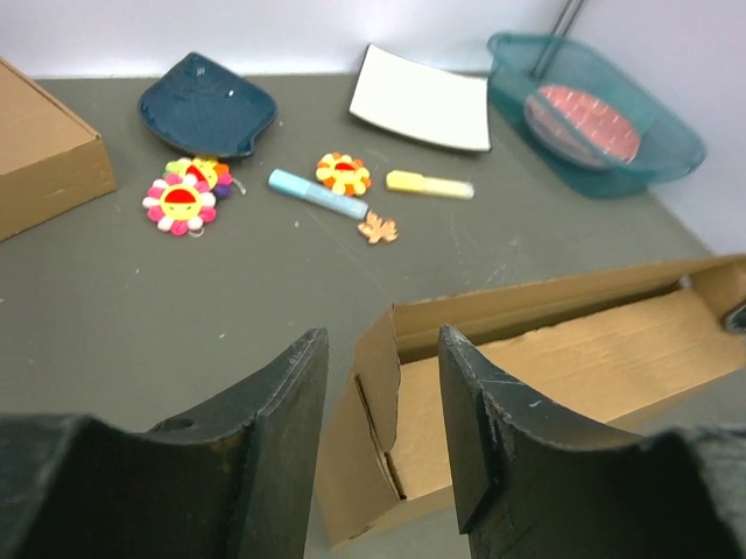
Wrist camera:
**If the box at (623, 342) were pushed directly away from the centre of the photo, which way would it move in the image, right or left?**
Right.

**With pixel x increasing to the right, is the image centre's x minus the box at (623, 342)'s x-coordinate negative or positive?**
Negative.

